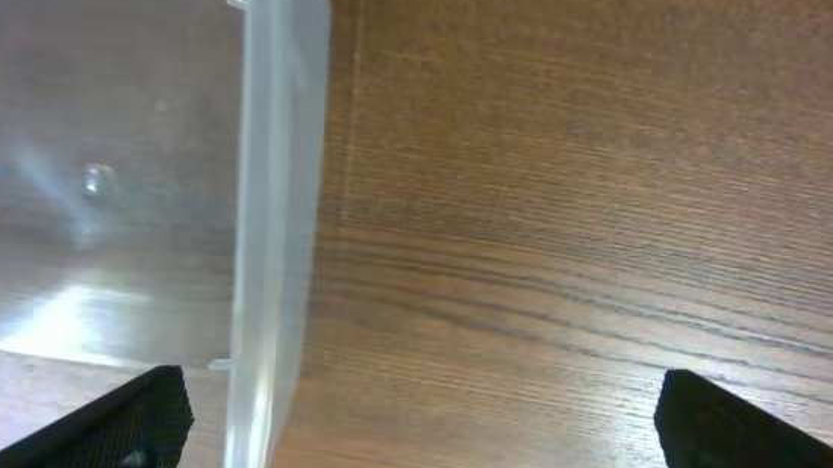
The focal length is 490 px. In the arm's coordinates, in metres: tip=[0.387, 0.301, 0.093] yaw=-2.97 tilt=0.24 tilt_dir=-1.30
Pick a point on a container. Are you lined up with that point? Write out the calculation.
Container: at (134, 49)
Going straight down, the gripper lands at: (424, 248)
Gap right in the image ~ -0.111 m
Gap up in the image ~ 0.076 m
Image right, in the arm's axes = (cos(yaw), sin(yaw)) = (cos(-2.97), sin(-2.97)) = (-0.985, -0.171)
Image up, in the arm's axes = (-sin(yaw), cos(yaw)) = (0.171, -0.985)
Move = gap right * image right + gap up * image up = -0.111 * (-0.985, -0.171) + 0.076 * (0.171, -0.985) = (0.122, -0.056) m
Target = tip + move = (0.387, 0.301) + (0.122, -0.056) = (0.509, 0.245) m
Length of the move = sqrt(0.122**2 + (-0.056)**2) = 0.134 m
Lined up (within 0.02 m)? 0.134 >= 0.02, so no
